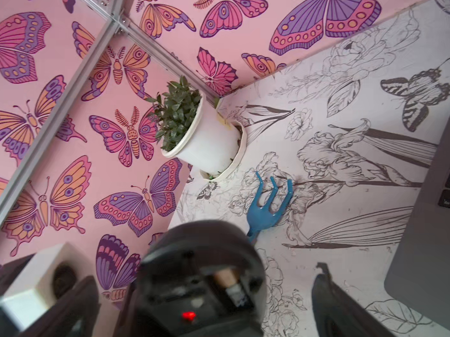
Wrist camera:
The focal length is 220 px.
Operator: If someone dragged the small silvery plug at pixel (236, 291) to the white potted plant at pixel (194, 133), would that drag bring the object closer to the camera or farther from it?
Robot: farther
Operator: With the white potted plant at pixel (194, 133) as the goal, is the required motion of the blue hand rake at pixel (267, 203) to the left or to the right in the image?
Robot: left
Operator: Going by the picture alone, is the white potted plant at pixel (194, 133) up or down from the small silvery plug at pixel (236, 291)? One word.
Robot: up
